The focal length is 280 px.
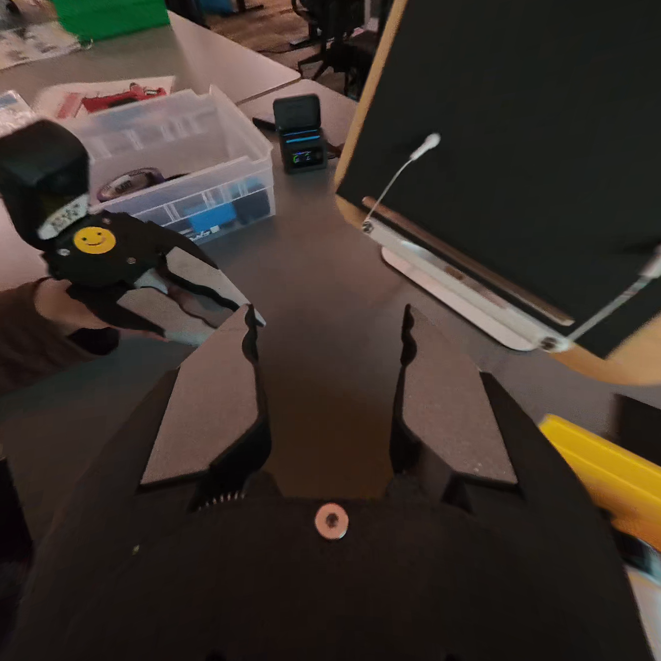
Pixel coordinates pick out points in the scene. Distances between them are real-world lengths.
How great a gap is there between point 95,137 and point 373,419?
0.544 metres

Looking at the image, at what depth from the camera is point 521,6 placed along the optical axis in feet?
0.627

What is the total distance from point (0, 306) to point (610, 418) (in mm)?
582

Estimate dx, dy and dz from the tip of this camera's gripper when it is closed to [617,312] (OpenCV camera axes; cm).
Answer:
(21.0, 0.1, 5.0)

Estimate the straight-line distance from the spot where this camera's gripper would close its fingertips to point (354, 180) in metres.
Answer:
0.207

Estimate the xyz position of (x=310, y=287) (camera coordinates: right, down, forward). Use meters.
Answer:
(-0.027, -0.056, 0.364)

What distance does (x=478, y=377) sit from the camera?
87mm

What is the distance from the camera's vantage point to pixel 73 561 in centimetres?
4.8

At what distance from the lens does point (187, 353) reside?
317mm

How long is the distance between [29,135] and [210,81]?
0.719 meters

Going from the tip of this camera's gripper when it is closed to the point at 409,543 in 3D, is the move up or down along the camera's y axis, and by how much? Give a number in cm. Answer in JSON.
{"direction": "down", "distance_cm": 5.0}

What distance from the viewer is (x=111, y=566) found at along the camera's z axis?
0.047 meters

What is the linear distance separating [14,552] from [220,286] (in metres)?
0.349

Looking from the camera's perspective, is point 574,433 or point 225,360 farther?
point 574,433

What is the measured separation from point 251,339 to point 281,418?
195mm

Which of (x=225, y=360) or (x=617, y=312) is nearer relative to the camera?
(x=225, y=360)

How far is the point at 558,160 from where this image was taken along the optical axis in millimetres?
200

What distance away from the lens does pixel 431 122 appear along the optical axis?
24.0 cm

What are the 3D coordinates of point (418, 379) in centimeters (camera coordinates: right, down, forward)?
(2.8, 1.5, 8.7)

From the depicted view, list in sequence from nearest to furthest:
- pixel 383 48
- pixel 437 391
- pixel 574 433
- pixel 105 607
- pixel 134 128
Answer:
pixel 105 607
pixel 437 391
pixel 574 433
pixel 383 48
pixel 134 128

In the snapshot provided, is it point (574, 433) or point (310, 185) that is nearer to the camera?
point (574, 433)

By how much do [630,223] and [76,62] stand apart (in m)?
1.192

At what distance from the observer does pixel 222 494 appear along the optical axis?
0.216 ft

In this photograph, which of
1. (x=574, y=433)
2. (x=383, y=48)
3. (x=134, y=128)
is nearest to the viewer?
(x=574, y=433)

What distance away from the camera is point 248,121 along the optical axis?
37.4 cm

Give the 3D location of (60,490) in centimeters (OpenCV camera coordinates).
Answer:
(-24.5, 14.5, 25.1)

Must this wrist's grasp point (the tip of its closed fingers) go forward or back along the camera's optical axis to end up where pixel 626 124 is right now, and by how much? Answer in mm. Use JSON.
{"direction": "forward", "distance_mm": 25}
